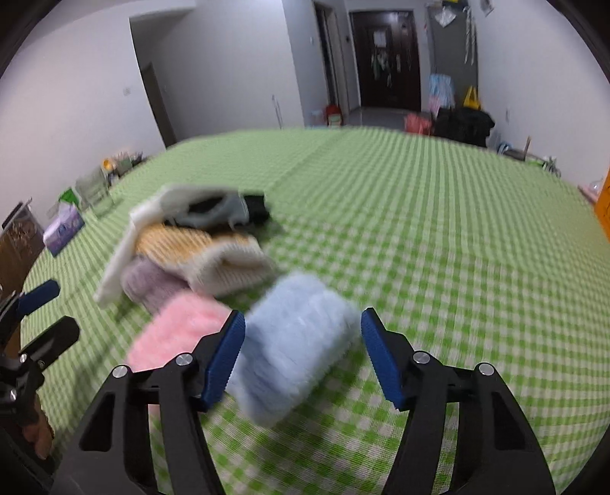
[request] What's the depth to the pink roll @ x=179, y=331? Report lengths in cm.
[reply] 12.9
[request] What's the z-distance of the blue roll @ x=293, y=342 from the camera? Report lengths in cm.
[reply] 11.5
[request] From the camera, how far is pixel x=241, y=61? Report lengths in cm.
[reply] 216.0
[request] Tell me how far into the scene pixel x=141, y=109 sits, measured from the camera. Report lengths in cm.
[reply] 188.1
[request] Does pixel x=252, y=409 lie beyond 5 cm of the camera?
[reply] yep
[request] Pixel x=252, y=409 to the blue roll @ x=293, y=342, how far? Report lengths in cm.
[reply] 4.2
